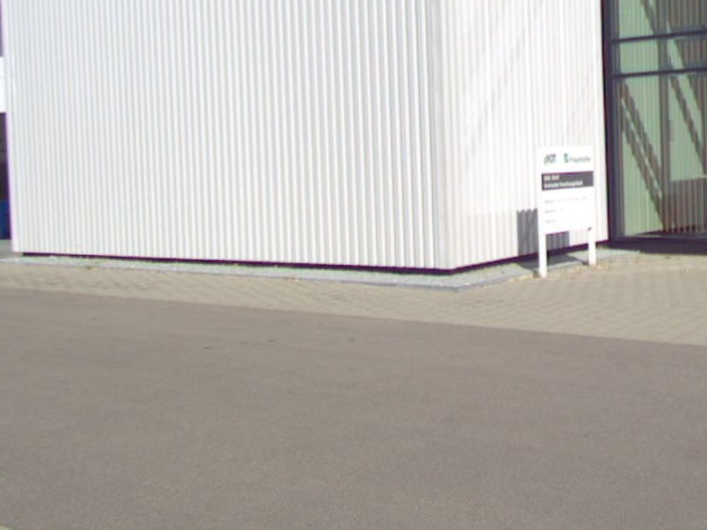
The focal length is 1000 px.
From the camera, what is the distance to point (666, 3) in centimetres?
1555

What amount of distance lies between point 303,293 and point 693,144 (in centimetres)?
841

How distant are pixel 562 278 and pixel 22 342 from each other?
5.69m

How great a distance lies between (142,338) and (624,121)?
8244 millimetres

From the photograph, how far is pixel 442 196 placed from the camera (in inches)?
450

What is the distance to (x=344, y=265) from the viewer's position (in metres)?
12.6

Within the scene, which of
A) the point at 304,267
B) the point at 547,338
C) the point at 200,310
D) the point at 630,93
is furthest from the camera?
the point at 630,93

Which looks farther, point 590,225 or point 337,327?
point 590,225

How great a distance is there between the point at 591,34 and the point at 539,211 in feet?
9.33

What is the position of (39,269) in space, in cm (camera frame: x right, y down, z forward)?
(-470, 3, 1610)

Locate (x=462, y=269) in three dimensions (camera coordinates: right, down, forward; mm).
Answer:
(1317, 52, 11810)

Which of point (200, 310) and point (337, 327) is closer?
point (337, 327)

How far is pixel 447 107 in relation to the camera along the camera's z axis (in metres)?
11.3

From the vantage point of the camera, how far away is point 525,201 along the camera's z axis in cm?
1264

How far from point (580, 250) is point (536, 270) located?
2.17m

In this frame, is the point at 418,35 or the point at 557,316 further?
the point at 418,35

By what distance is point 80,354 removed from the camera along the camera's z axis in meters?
8.97

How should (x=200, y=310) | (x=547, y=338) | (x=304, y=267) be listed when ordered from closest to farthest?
(x=547, y=338) < (x=200, y=310) < (x=304, y=267)

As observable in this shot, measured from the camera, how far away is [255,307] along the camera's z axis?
10.7 m

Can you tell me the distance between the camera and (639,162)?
1497 centimetres

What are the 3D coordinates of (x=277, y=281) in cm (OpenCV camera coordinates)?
(-88, 19, 1259)

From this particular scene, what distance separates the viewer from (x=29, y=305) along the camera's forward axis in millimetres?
12379

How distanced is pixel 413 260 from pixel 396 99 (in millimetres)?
1861
